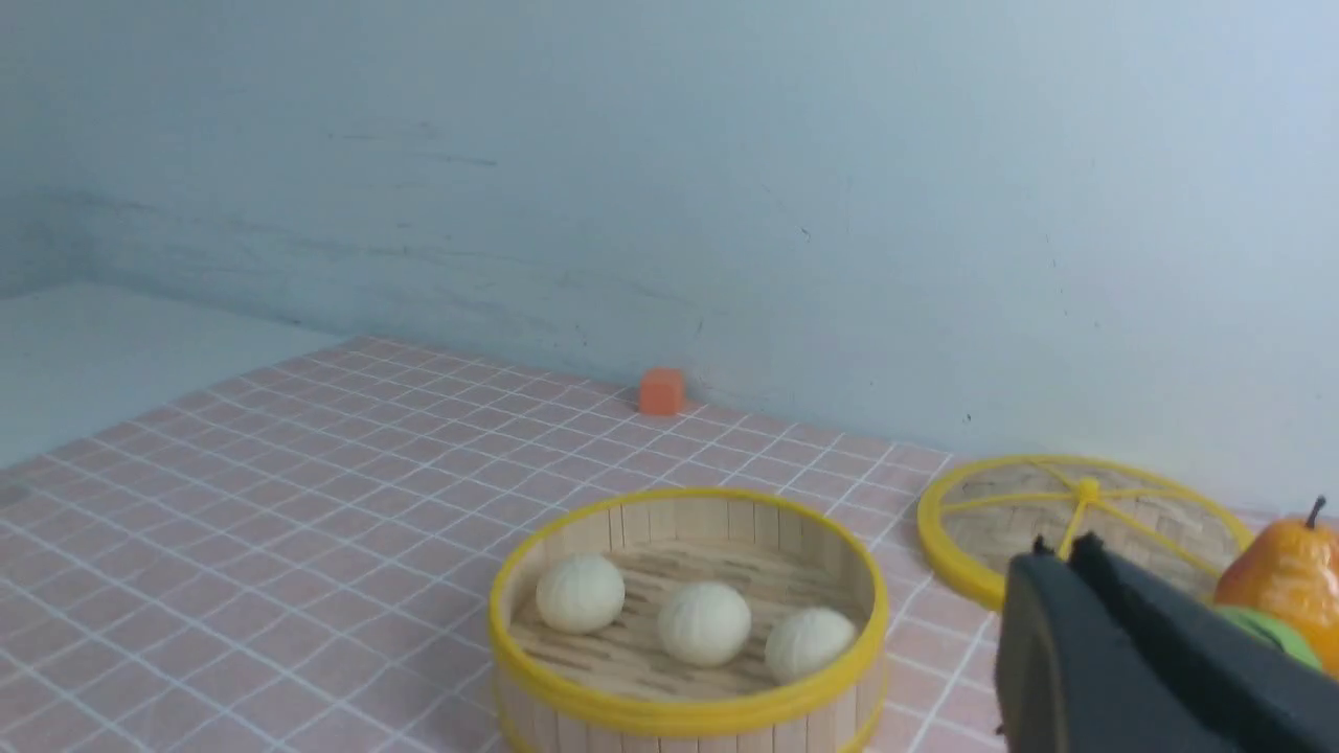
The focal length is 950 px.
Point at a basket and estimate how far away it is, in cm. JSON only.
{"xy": [597, 697], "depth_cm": 46.0}
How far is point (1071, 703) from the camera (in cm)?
8.2
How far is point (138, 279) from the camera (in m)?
1.285
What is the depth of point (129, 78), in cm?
113.5
